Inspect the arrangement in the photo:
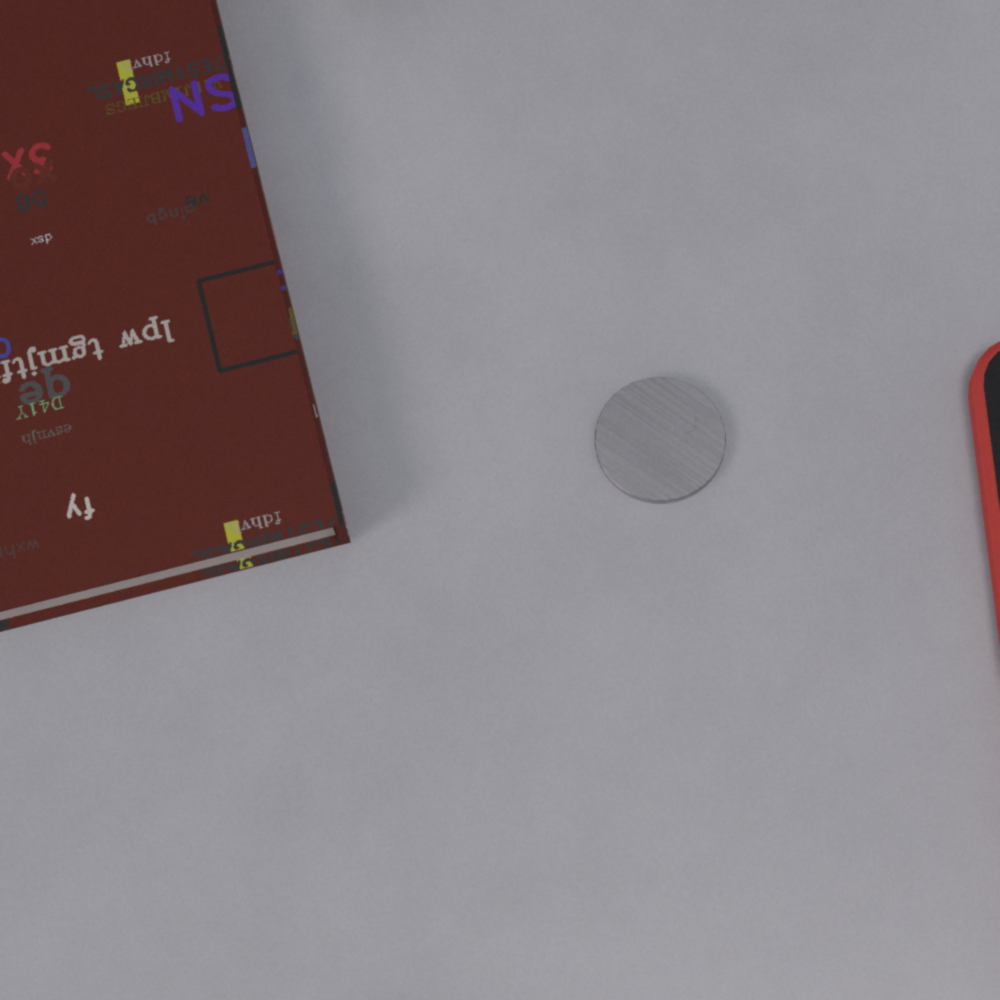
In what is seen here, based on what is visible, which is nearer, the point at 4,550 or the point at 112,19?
the point at 4,550

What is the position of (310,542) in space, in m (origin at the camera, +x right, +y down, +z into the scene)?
(-0.036, 0.008, 0.476)

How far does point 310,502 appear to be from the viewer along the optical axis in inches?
18.34

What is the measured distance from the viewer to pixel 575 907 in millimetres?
455

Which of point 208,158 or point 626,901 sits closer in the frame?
point 626,901

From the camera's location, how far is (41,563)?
18.27 inches

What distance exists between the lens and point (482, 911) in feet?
1.496

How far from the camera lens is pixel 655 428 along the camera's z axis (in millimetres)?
480

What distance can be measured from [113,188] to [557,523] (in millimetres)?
109

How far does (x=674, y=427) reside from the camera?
0.480 m

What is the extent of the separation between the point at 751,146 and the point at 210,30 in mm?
110

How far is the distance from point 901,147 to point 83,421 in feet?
0.559

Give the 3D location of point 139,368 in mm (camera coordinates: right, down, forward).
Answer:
(-69, -25, 475)

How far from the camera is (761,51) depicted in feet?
1.656

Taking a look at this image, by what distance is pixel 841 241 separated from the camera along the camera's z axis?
1.614 ft

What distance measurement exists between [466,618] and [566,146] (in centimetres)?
9.9
